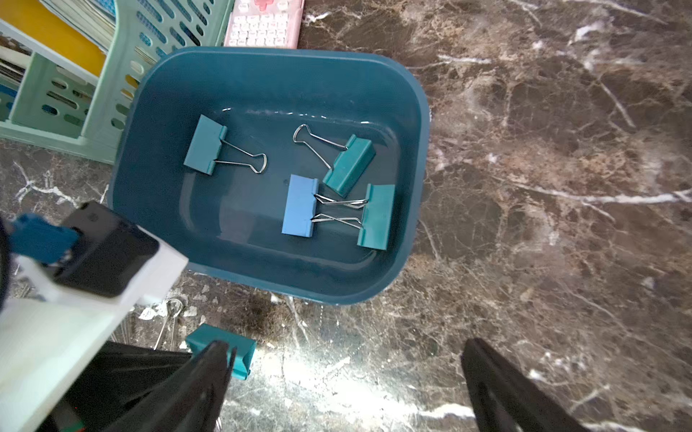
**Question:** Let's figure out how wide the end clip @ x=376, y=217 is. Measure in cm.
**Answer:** 2.4 centimetres

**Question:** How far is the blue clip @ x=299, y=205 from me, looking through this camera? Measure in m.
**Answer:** 0.217 metres

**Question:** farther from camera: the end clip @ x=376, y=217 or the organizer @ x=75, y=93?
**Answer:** the organizer

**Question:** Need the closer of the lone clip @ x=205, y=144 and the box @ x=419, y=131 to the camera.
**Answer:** the box

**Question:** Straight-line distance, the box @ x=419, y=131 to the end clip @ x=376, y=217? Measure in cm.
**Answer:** 7.0 centimetres

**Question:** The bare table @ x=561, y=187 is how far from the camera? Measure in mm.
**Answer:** 200 millimetres

